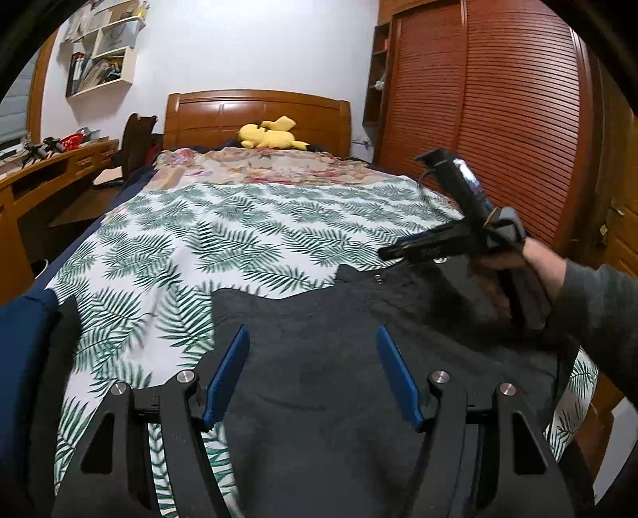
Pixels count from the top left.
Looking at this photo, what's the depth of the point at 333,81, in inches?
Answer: The distance from the camera to the point at 333,81 is 59.7 inches.
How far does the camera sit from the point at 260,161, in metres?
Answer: In this image, the depth of the point at 260,161 is roughly 1.244 metres.
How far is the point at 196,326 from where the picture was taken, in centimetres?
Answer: The distance from the camera to the point at 196,326 is 26.5 centimetres.
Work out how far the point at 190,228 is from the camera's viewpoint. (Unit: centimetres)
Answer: In this image, the depth of the point at 190,228 is roughly 46.5 centimetres.
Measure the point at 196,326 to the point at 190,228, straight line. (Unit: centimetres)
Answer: Measured in 3D, the distance from the point at 196,326 to the point at 190,228 is 27.7 centimetres.
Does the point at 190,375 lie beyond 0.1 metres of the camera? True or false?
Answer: False.
